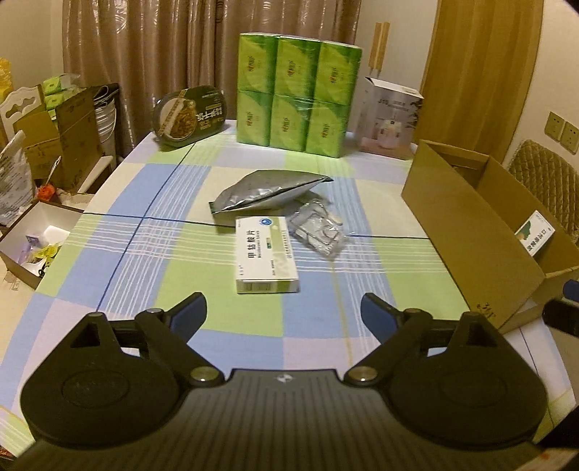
Prompt: How far away does the white appliance box located at (391, 118) sit from the point where this was shot, in centimetres?
Response: Approximately 58.4 cm

Prompt: How far away does the white medicine box located at (265, 253) sit from the point where this was shot, in centimetres?
Response: Approximately 32.9 cm

Prompt: How far away does the cardboard box located at (467, 232) sit from the point where this was shot, in centimetres?
Response: Approximately 32.2 cm

Prompt: How far away does the silver foil pouch located at (266, 191) sit from the point where this was shot, in centimetres?
Response: Approximately 38.4 cm

